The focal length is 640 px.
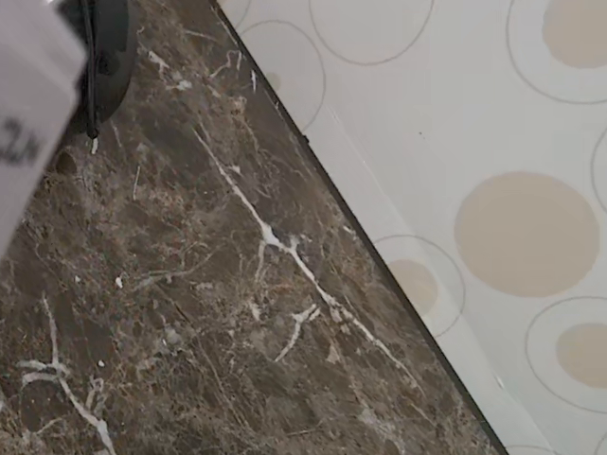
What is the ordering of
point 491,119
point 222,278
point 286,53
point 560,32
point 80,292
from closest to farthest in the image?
point 80,292
point 222,278
point 560,32
point 491,119
point 286,53

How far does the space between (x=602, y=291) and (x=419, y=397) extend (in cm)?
15.5

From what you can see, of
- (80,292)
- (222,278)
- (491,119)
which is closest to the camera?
(80,292)

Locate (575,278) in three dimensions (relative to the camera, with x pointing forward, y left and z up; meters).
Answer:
(0.582, -0.203, -0.042)

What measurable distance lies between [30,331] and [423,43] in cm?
37.6

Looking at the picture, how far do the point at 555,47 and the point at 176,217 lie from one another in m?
0.28

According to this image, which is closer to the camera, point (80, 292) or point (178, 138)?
point (80, 292)

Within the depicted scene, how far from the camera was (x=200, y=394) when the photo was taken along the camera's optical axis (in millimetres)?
429

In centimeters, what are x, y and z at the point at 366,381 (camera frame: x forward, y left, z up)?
(54.4, -4.6, -11.9)

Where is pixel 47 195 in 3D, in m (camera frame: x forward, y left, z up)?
(0.403, 0.170, 0.022)

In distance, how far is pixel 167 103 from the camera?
0.51m

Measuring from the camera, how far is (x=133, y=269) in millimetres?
430

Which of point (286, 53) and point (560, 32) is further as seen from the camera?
point (286, 53)

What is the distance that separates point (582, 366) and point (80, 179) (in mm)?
441

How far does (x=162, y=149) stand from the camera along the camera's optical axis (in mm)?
487

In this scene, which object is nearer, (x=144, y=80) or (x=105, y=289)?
(x=105, y=289)

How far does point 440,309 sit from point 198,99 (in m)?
0.29

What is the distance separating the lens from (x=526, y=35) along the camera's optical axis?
0.53m

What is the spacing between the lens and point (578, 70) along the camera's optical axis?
0.53 meters

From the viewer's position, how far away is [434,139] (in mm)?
591

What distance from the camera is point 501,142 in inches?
22.33

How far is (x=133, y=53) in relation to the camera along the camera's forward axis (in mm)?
389

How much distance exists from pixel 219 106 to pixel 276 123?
61 mm
